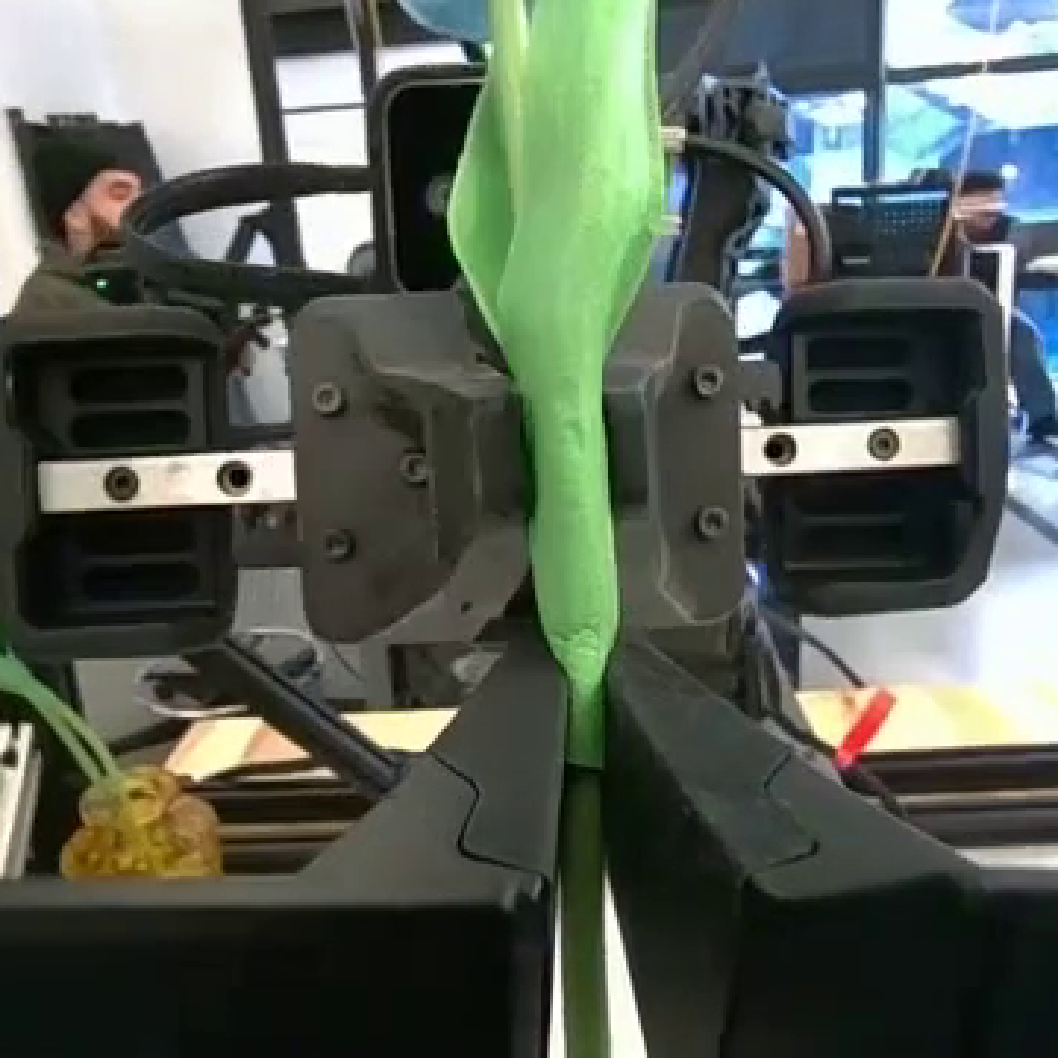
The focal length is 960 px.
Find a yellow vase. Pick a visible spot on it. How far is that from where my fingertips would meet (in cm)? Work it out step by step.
Where the fingertips would meet: at (595, 685), depth ≈ 10.9 cm
Yellow vase: at (145, 836), depth ≈ 44.8 cm
Ahead = object depth − fingertip depth = 44.8 − 10.9 = 33.9 cm
Right of the fingertips ≈ -17.9 cm
Down from the fingertips ≈ 13.0 cm
Straight-line distance = √(ahead² + right² + down²) = √(33.9² + (-17.9)² + 13.0²) = 40.5 cm
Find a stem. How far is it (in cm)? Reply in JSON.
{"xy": [583, 841], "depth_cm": 9.4}
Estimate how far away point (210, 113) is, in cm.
336.9
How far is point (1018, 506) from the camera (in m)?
3.51
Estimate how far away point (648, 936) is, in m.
0.08
